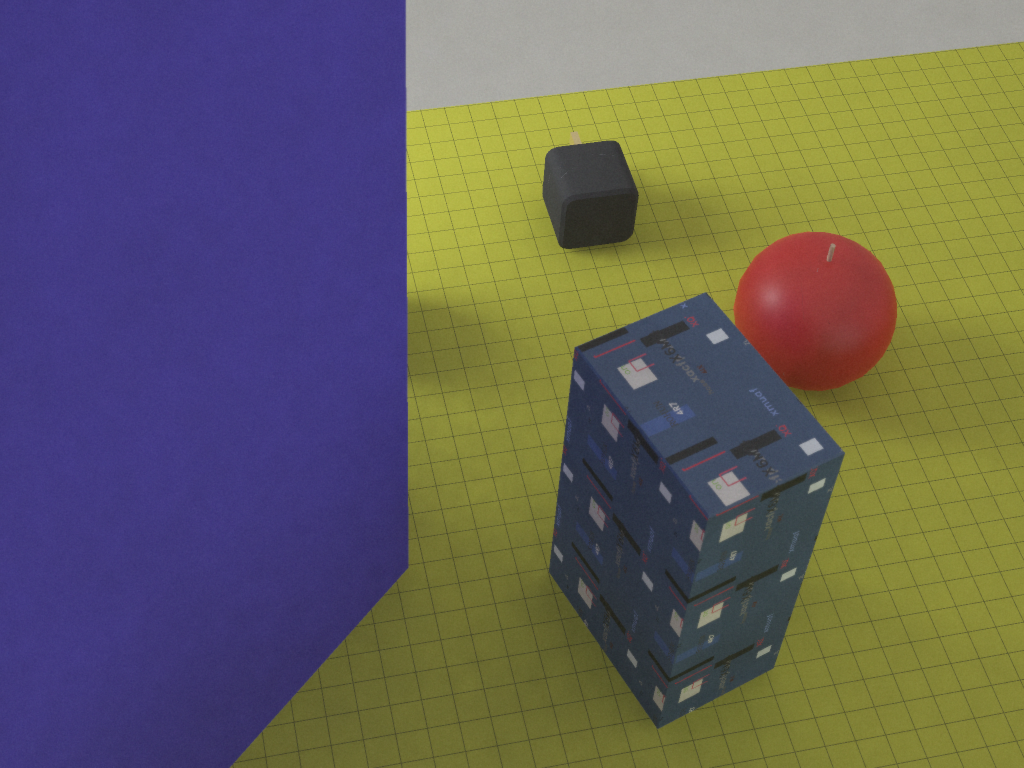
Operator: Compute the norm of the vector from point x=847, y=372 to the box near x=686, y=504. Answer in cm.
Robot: About 23.2 cm.
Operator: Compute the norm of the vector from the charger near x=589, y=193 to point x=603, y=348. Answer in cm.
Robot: About 24.6 cm.
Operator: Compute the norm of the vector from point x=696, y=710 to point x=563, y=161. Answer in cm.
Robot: About 31.4 cm.
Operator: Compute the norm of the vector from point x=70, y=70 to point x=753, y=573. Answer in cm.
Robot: About 36.2 cm.
